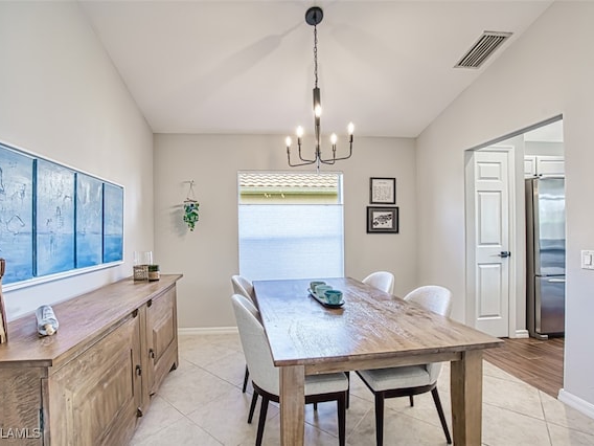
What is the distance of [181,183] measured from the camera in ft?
14.1

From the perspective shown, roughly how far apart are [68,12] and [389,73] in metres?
2.63

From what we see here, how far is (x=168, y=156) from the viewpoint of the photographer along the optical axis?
14.1ft

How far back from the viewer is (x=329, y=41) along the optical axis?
2.95 metres

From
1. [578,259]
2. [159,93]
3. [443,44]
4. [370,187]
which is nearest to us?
[578,259]

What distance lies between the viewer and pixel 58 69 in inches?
85.3

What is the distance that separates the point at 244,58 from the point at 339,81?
3.19ft

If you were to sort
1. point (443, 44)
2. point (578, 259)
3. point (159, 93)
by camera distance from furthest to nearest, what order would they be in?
1. point (159, 93)
2. point (443, 44)
3. point (578, 259)

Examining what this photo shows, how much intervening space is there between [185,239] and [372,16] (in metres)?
3.09

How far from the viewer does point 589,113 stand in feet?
7.55

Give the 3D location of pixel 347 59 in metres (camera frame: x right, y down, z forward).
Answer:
(0.46, -1.49, 3.18)

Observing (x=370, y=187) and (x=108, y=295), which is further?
(x=370, y=187)

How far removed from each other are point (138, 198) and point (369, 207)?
2.76 meters

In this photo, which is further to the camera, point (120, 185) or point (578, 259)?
point (120, 185)

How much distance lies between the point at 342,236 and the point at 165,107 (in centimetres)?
256

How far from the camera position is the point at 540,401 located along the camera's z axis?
2494mm

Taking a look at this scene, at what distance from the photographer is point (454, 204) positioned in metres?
3.84

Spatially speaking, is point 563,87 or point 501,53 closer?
point 563,87

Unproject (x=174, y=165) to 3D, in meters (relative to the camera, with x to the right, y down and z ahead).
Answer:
(-1.50, -0.70, 4.30)

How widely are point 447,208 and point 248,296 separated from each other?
256cm

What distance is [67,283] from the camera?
7.31 feet

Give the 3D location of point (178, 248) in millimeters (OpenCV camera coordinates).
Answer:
(-1441, 311, 4273)

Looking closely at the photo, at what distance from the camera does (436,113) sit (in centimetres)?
407
